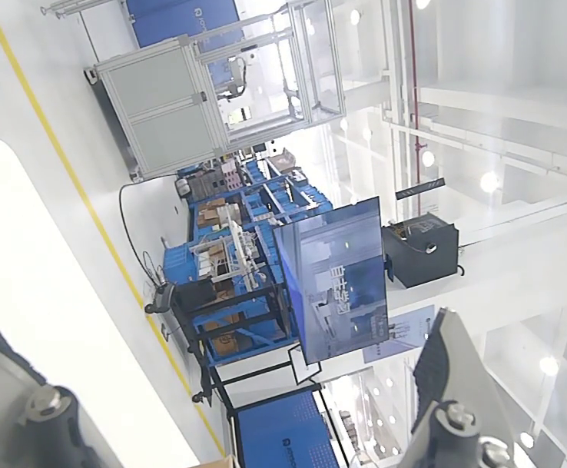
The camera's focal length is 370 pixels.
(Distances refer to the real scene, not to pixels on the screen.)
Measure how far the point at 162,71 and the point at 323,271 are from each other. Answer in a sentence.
That's roughly 2.09 m.

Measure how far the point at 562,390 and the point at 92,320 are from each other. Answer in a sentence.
That's roughly 5.62 m.

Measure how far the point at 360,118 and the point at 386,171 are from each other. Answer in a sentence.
That's roughly 0.94 m.

